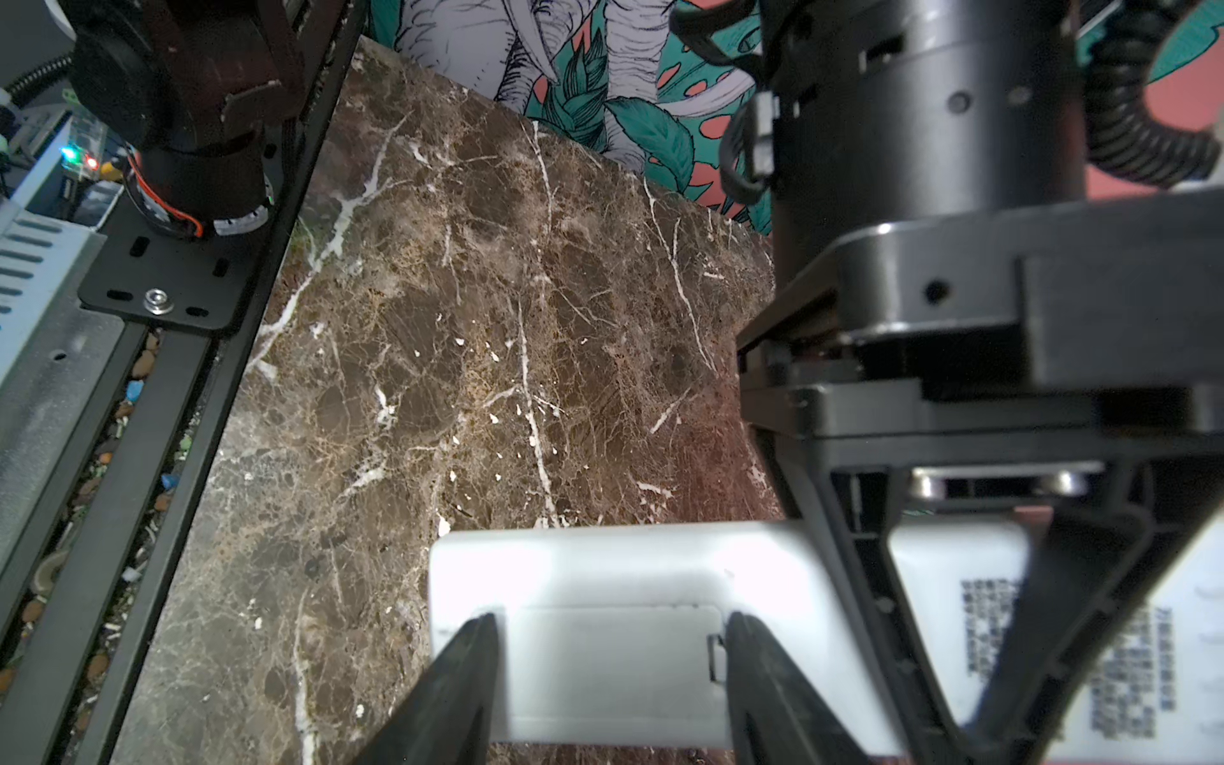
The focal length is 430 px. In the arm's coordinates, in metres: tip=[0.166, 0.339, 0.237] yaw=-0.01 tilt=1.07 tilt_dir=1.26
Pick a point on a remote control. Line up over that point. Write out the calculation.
Remote control: at (597, 562)
Where the gripper would land: (593, 642)
Error right in the image ≈ -0.001 m
Error up in the image ≈ 0.016 m
Image right, in the arm's axes = (cos(yaw), sin(yaw)) = (cos(-0.01), sin(-0.01)) = (1.000, -0.010)
Image up, in the arm's axes = (-sin(yaw), cos(yaw)) = (0.010, 1.000)
Move = error right × image right + error up × image up = -0.001 × (1.000, -0.010) + 0.016 × (0.010, 1.000) = (-0.001, 0.016) m
Target = tip + move = (0.166, 0.339) + (-0.001, 0.016) = (0.165, 0.355) m
Length of the move = √((-0.001)² + 0.016²) = 0.016 m
Lined up before the move (within 0.02 m)? 0.016 < 0.02, so yes
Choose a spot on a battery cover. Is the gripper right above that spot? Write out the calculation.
Battery cover: at (613, 667)
Where the gripper would land: (593, 642)
Error right in the image ≈ 0.006 m
Error up in the image ≈ -0.004 m
Image right, in the arm's axes = (cos(yaw), sin(yaw)) = (cos(-0.01), sin(-0.01)) = (1.000, -0.010)
Image up, in the arm's axes = (-sin(yaw), cos(yaw)) = (0.010, 1.000)
Move = error right × image right + error up × image up = 0.006 × (1.000, -0.010) + (-0.004) × (0.010, 1.000) = (0.006, -0.004) m
Target = tip + move = (0.166, 0.339) + (0.006, -0.004) = (0.172, 0.335) m
Length of the move = √(0.006² + (-0.004)²) = 0.007 m
Lined up (within 0.02 m)? 0.007 < 0.02, so yes
